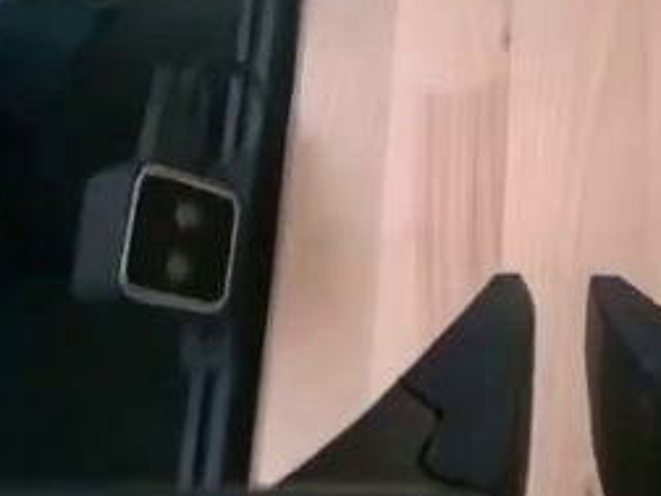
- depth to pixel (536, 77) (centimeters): 27
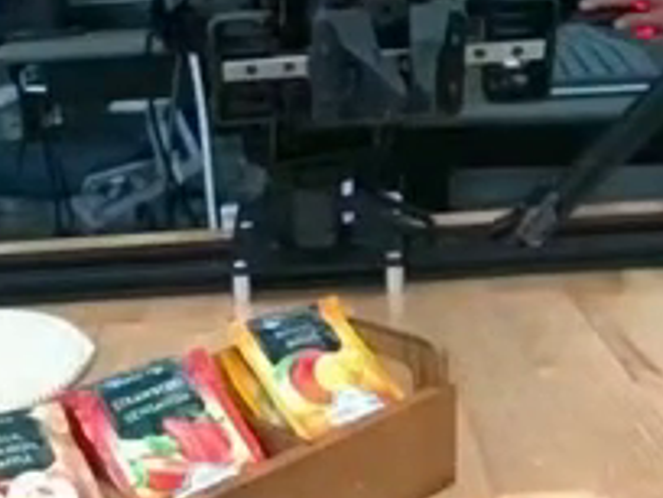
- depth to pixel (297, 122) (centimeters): 58
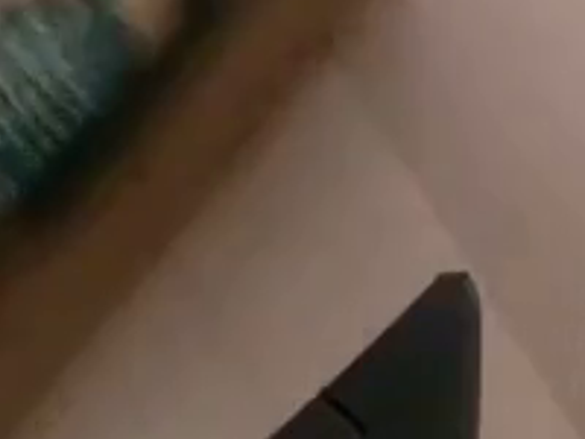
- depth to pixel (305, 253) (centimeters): 19
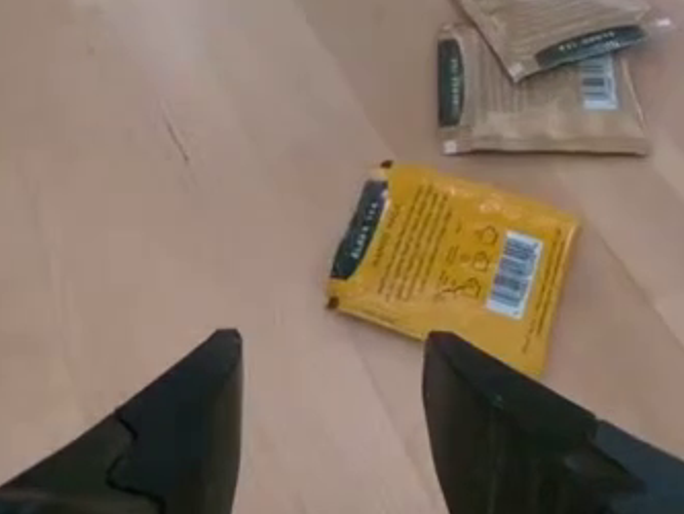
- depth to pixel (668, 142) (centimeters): 26
